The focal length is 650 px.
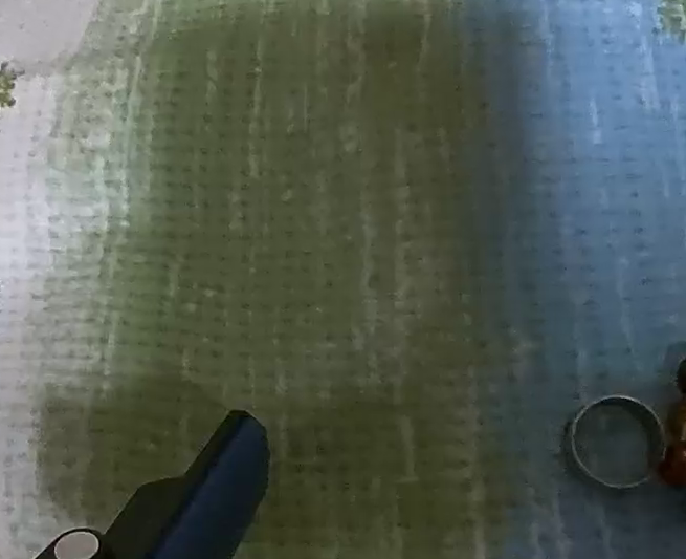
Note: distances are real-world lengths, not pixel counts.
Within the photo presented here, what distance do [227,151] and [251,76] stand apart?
20 millimetres

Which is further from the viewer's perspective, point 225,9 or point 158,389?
point 225,9

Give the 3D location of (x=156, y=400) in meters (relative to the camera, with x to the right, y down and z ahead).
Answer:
(-0.040, 0.025, 0.129)

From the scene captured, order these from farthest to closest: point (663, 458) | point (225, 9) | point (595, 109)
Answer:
point (225, 9) → point (595, 109) → point (663, 458)

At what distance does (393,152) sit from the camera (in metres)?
0.14

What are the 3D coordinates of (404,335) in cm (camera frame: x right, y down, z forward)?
(1.2, 1.1, 12.4)

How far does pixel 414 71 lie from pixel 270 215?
0.150ft

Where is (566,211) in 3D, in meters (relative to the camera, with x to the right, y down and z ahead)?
(0.045, -0.014, 0.125)

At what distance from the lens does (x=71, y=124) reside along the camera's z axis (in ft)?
0.51

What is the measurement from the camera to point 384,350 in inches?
4.89

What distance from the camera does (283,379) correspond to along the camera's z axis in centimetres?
12.6

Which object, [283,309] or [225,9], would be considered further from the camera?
[225,9]

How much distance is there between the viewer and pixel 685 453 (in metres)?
0.11

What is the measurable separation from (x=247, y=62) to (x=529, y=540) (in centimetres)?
12.3

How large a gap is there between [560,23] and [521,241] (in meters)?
0.06

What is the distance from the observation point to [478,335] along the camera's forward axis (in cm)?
12.2

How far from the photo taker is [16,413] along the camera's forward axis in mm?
134

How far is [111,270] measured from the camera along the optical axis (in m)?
0.14

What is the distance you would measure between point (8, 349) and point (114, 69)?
7.5 cm

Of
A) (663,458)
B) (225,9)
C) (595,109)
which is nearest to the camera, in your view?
(663,458)

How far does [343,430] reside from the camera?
4.77 inches

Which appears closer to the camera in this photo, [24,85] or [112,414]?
[112,414]

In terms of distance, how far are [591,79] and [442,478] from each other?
0.301 ft
